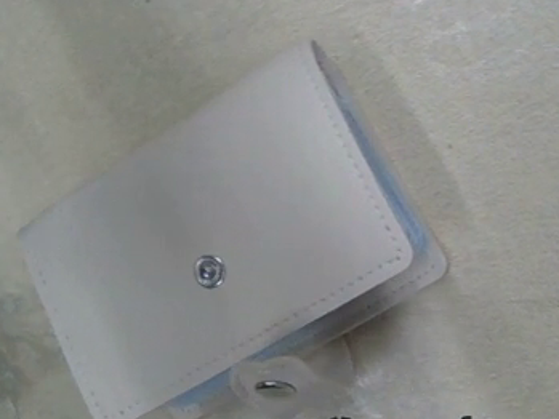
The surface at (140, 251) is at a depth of 20.4 centimetres.
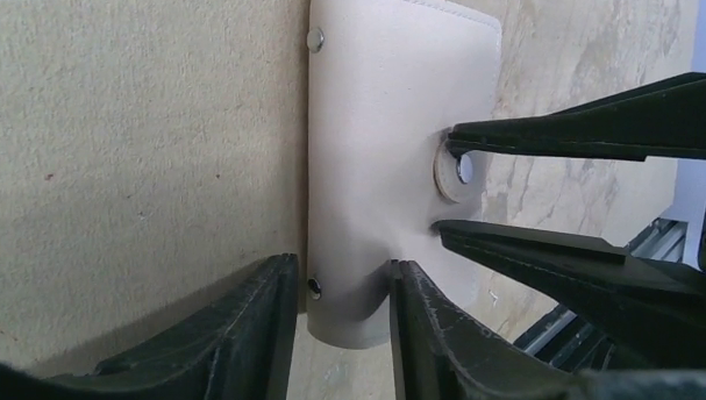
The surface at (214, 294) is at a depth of 14.2 centimetres.
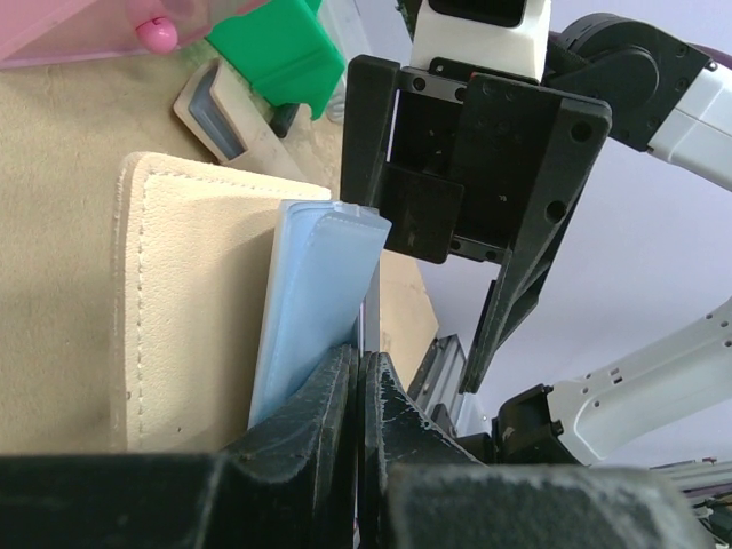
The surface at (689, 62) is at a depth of 25.3 centimetres.
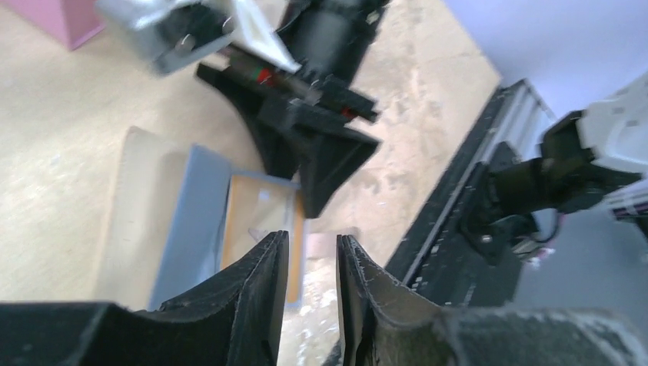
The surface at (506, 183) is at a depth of 40.9 centimetres.
